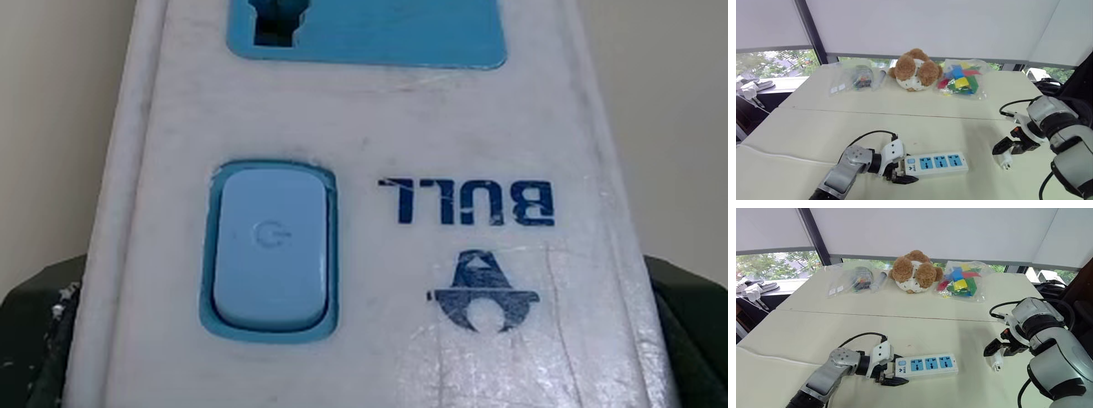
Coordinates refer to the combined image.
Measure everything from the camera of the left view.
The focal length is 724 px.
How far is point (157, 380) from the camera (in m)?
0.065
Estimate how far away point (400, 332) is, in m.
0.067
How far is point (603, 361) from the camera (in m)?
0.067
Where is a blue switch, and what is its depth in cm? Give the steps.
Position in the image: (272, 250)
Opposite edges: (216, 248), (329, 248)
Apparent span = 329 - 216 = 113 px
Real span: about 1.1 cm
Distance from the camera = focal length * real span / apparent span = 724 * 1.1 / 113 = 7.0 cm
